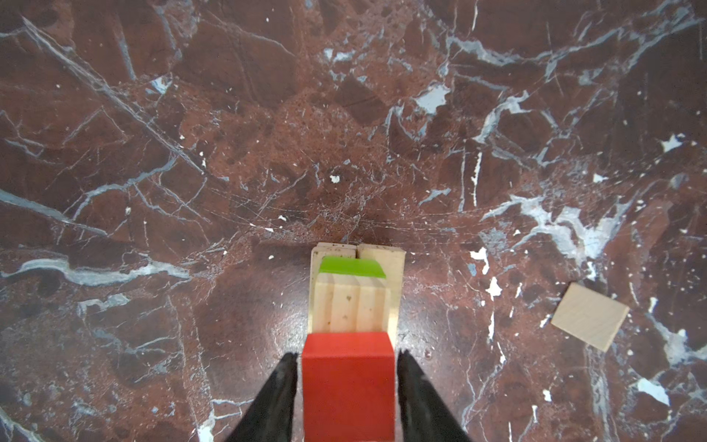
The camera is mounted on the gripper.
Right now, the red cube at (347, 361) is 0.02 metres from the gripper tips.
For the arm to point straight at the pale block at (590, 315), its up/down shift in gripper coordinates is 0.03 metres down.
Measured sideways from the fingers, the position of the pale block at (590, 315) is 0.16 metres right.
